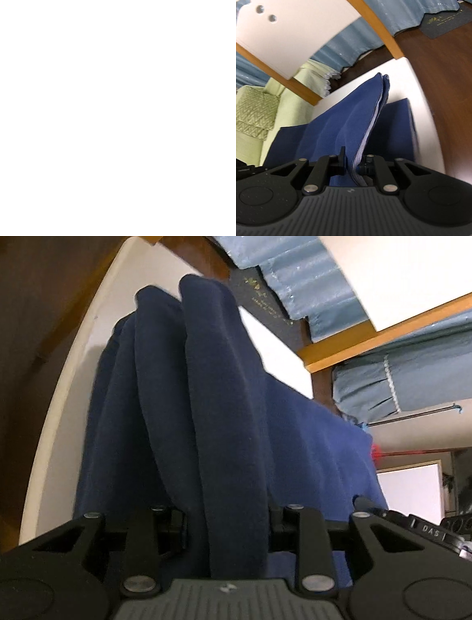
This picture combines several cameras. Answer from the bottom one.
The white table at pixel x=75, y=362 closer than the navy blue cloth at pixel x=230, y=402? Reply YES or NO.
NO
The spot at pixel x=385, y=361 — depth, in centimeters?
160.1
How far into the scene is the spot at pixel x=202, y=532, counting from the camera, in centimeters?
10.5
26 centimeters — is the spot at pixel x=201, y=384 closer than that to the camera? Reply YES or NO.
YES
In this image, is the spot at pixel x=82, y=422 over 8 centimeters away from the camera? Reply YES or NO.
YES
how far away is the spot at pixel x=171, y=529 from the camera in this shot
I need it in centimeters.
9.7
